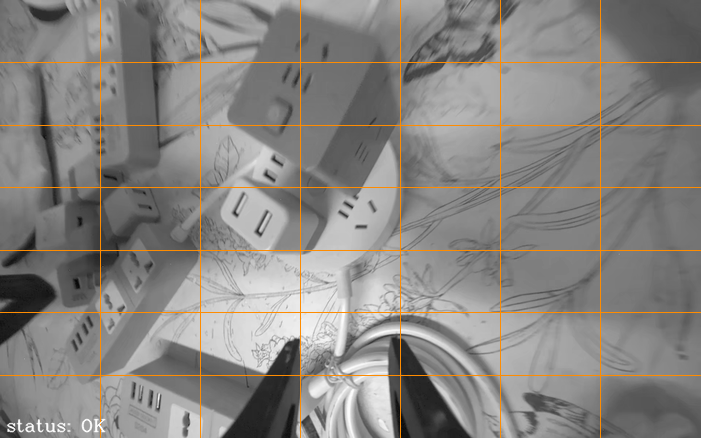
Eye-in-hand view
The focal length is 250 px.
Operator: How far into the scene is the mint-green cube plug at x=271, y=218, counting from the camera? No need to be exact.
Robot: approximately 0.13 metres
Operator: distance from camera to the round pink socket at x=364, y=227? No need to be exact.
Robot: approximately 0.15 metres
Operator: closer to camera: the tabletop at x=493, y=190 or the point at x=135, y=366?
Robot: the tabletop at x=493, y=190
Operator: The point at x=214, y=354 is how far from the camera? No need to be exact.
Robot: approximately 0.22 metres
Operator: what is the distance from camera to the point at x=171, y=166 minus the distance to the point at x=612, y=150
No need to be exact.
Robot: approximately 0.12 metres
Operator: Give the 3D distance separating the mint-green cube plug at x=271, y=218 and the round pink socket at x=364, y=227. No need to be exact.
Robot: approximately 0.06 metres
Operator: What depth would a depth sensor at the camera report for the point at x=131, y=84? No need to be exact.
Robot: approximately 0.25 metres
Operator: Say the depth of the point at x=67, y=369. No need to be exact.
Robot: approximately 0.29 metres
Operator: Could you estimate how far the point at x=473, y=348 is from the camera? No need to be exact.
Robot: approximately 0.15 metres
